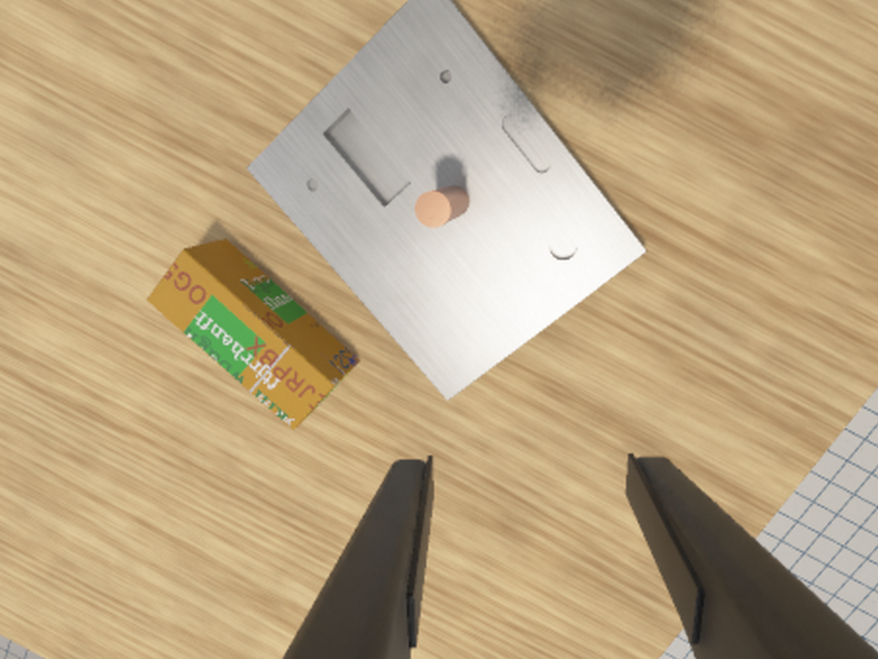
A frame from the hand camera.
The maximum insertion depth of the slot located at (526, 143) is 0.5 cm.
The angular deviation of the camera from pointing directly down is 20°.
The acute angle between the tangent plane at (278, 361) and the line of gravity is 90°.
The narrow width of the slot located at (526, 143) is 1.1 cm.
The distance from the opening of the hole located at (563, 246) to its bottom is 0.7 cm.
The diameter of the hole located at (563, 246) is 1.7 cm.
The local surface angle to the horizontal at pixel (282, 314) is 90°.
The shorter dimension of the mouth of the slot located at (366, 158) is 2.3 cm.
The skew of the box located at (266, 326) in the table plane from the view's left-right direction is 42°.
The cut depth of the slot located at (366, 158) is 1.0 cm.
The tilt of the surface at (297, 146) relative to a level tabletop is 0°.
